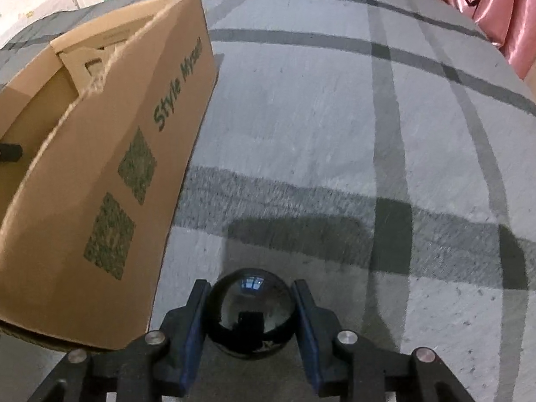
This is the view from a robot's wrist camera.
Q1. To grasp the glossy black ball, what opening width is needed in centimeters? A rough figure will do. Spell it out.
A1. three centimetres

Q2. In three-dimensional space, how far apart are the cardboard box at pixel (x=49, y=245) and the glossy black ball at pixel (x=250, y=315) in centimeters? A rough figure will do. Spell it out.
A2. eight centimetres

